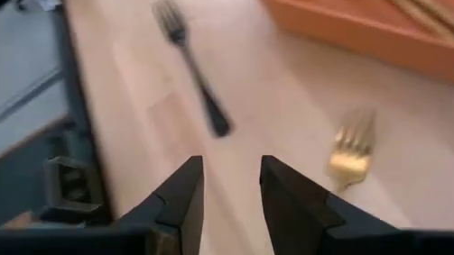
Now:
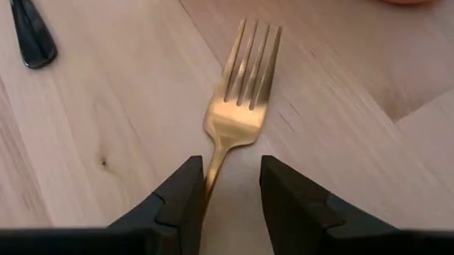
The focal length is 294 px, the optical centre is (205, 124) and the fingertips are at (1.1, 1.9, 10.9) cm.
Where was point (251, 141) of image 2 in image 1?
[360, 179]
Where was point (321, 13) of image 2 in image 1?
[408, 95]
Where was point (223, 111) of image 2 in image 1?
[338, 161]
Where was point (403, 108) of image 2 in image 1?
out of view
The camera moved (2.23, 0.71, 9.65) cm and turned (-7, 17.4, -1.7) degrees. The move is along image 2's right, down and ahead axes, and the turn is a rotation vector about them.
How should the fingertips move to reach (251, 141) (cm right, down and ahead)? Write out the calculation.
Match in image 1: (360, 179)
Lens distortion: small
With the camera's turn undone = (360, 179) rotated by (7, -17.4, 1.7) degrees = (257, 141)
Parallax in x = 257 - 251 = 6 px, too small to triangulate
Estimated depth ≈ 11.8 cm
Right of the camera = (x - centre x) * depth / focal length = (251 - 205) * 11.8 / 294 = 1.8 cm
Down from the camera = (y - centre y) * depth / focal length = (141 - 124) * 11.8 / 294 = 0.7 cm
Offset = (right, down, depth) - fingertips = (1.8, 0.7, 11.8) - (1.1, 1.9, 10.9) = (0.7, -1.2, 0.9) cm
Between the fingers? maybe
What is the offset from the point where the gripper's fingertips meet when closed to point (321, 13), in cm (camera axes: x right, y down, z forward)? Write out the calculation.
Match in image 1: (408, 95)
Lens distortion: small
With the camera's turn undone = (408, 95) rotated by (7, -17.4, 1.7) degrees = (299, 69)
Parallax in y = 69 - 13 = 56 px
Pixels from centre = 69 - 124 = -55 px
Depth = (focal length * move down - pixels from centre * move ahead) / parallax = (294 * 0.71 - (-55) * 9.65) / 56 = (208.74 - (-530.75)) / 56 = 739.49 / 56 = 13.2 cm
Right of the camera = (x - centre x) * depth / focal length = (321 - 205) * 13.2 / 294 = 5.2 cm
Down from the camera = (y - centre y) * depth / focal length = (13 - 124) * 13.2 / 294 = -5.0 cm
Offset = (right, down, depth) - fingertips = (5.2, -5.0, 13.2) - (1.1, 1.9, 10.9) = (4.1, -6.9, 2.3) cm
Between the fingers? no
